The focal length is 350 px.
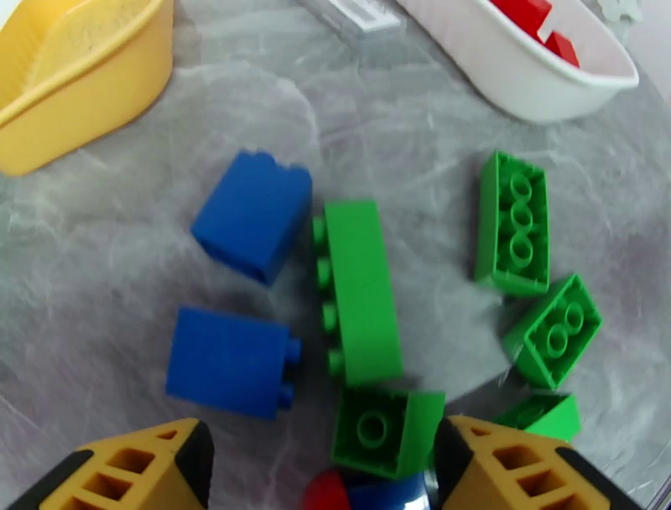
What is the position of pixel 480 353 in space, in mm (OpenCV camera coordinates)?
(69, 41, 144)

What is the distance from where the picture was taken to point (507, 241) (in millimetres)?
142

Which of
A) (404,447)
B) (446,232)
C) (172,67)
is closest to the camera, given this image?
(404,447)

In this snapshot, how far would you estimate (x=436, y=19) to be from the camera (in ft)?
0.58

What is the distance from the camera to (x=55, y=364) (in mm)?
127

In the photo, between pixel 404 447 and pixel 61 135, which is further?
pixel 61 135

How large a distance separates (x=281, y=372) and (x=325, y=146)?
0.11 meters

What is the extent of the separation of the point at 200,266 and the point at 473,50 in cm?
18.9

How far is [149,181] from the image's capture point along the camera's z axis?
0.16 metres

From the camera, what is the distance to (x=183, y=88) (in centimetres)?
17.4

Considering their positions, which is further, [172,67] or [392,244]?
[172,67]

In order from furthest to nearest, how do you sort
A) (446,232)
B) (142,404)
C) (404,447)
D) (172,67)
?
(172,67) → (446,232) → (142,404) → (404,447)

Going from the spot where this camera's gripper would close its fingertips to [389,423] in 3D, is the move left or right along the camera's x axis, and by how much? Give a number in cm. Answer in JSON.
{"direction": "right", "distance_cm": 2.0}

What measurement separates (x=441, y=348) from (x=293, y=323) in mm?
65

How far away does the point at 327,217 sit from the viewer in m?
0.12

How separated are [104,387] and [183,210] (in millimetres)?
92

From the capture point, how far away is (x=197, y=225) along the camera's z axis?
119mm

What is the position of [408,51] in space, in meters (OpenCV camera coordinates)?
(0.053, -0.137, 0.194)

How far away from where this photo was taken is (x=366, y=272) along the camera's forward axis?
119 millimetres

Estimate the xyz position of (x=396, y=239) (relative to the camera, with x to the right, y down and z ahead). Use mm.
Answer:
(31, -10, 156)

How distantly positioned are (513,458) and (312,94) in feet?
0.61

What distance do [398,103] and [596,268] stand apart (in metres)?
0.15

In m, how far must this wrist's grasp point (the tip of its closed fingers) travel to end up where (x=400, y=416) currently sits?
0.04

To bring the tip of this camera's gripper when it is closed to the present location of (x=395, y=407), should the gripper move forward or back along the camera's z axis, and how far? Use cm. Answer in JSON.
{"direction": "forward", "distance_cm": 2.9}

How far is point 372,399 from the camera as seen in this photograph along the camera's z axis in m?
0.12

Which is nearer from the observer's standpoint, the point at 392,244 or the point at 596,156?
the point at 392,244

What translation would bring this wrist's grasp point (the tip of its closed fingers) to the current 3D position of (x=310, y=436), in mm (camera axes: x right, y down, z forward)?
(-9, 22, 40)
